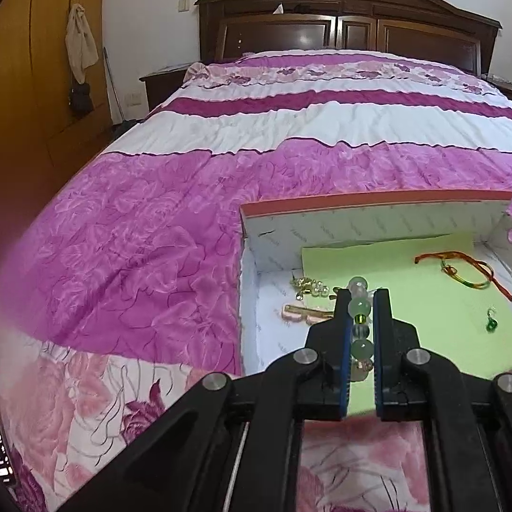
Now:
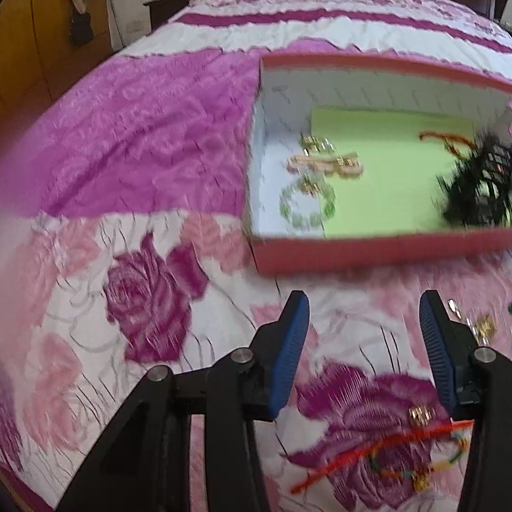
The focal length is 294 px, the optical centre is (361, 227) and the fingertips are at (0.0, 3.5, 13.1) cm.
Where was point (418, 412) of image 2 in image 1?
out of view
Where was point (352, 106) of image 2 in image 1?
[343, 240]
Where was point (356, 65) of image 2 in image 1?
[341, 204]
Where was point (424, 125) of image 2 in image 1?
[419, 248]
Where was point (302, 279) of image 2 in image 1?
[306, 439]
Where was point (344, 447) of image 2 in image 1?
out of view
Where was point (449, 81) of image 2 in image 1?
[440, 202]
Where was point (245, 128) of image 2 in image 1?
[235, 270]
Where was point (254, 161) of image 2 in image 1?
[246, 310]
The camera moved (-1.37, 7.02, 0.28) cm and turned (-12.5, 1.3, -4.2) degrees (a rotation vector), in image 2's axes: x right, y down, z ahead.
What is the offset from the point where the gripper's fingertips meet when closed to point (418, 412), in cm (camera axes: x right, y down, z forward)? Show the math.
In image 1: out of view, so can't triangulate
Depth ≈ 14.3 cm
Right of the camera ≈ 3.3 cm
Down from the camera ≈ 10.7 cm
Offset = (right, down, depth) - fingertips = (3.3, 10.7, 14.3) - (0.0, 3.5, 13.1) = (3.3, 7.2, 1.2) cm
Between the fingers? no
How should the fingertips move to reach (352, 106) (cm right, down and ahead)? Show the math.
In image 1: (343, 240)
Lens distortion: too large to triangulate
Depth ≈ 27.2 cm
Right of the camera ≈ -0.8 cm
Down from the camera ≈ -11.9 cm
Offset = (right, down, depth) - fingertips = (-0.8, -11.9, 27.2) - (0.0, 3.5, 13.1) = (-0.8, -15.4, 14.1) cm
Between the fingers? no
